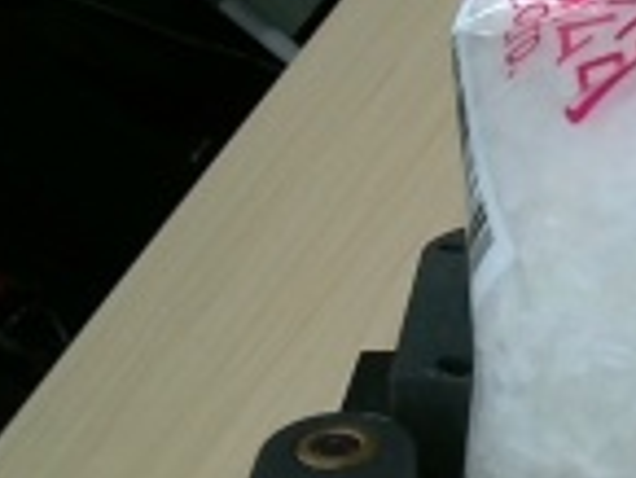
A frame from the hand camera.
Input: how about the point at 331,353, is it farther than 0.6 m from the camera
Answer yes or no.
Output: No.
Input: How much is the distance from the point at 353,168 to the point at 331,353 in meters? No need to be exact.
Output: 0.10 m.
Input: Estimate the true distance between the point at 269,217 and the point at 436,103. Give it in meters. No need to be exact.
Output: 0.10 m.
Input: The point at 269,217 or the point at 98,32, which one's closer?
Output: The point at 269,217.
